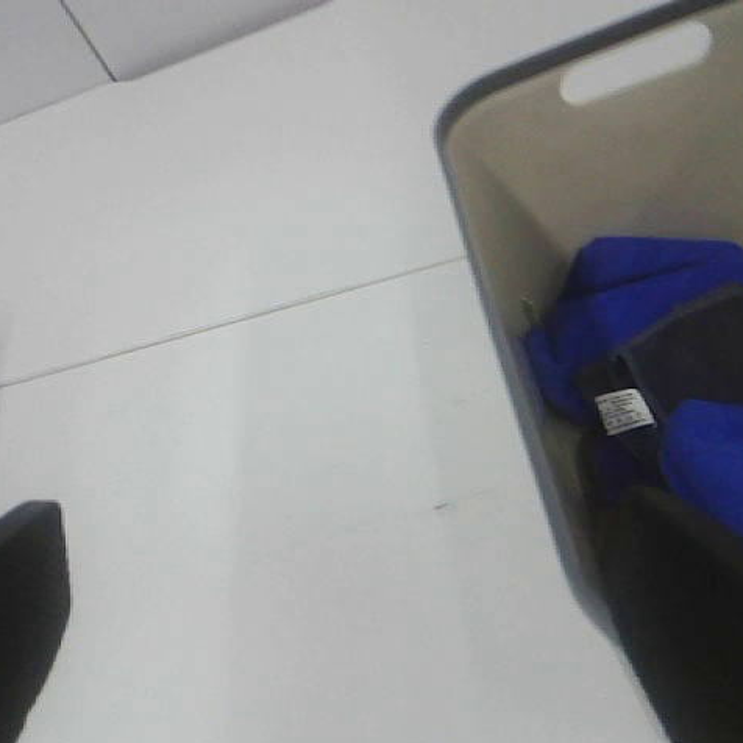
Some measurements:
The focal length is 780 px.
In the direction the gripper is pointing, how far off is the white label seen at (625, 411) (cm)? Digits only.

31.6

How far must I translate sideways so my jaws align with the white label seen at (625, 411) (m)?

right 0.180

